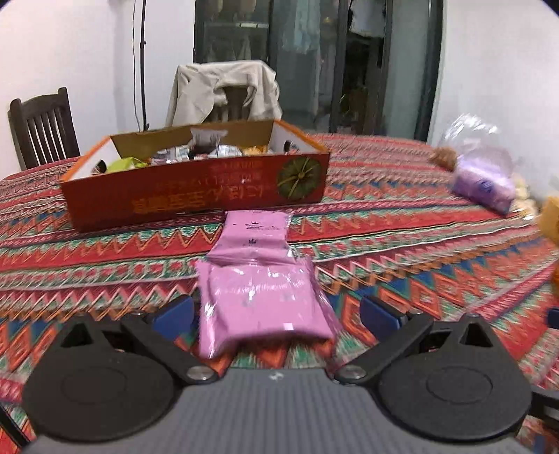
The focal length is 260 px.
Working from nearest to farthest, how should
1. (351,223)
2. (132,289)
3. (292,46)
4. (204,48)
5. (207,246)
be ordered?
(132,289)
(207,246)
(351,223)
(204,48)
(292,46)

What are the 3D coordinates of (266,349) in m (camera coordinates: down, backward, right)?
(0.076, -0.157, -0.007)

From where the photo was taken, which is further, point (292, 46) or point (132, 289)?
point (292, 46)

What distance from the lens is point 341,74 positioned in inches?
70.59

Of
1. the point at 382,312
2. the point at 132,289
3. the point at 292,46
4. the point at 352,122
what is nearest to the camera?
the point at 382,312

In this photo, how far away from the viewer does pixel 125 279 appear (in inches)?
7.75

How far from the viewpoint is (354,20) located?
79.28 inches

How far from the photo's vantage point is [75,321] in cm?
7.0

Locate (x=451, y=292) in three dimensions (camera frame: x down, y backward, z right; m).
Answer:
(0.056, -0.200, 0.163)

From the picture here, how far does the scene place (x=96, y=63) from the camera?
3.321ft

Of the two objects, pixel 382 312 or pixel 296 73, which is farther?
pixel 296 73

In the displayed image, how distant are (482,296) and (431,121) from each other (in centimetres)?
267.5

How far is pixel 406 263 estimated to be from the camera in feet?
0.77

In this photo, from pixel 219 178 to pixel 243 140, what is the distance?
0.22 metres

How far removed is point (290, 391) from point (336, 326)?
12.8 centimetres

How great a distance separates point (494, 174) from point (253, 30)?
1922mm

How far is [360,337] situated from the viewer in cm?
16.6

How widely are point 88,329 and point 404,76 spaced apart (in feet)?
8.69

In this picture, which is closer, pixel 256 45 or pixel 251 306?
pixel 251 306

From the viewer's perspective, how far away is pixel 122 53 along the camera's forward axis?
1211 millimetres

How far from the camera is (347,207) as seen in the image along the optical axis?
0.32 meters

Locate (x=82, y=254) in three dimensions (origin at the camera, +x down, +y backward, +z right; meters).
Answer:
(0.023, -0.216, -0.204)

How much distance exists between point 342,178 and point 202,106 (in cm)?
93.4
